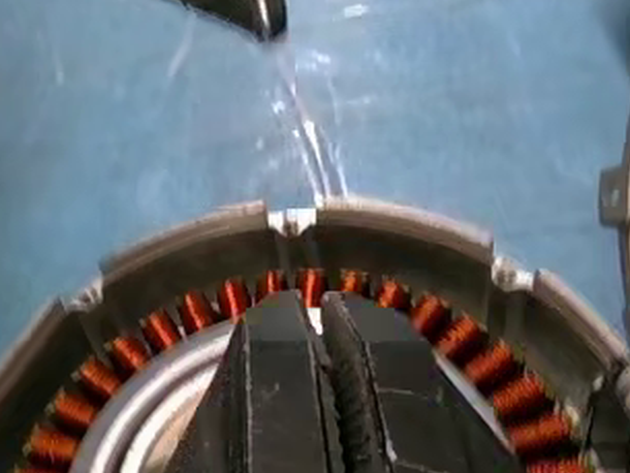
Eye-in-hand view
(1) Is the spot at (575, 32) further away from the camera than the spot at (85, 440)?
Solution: yes
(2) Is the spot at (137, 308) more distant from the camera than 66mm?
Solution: yes
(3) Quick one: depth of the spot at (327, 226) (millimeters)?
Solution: Somewhere near 132mm.
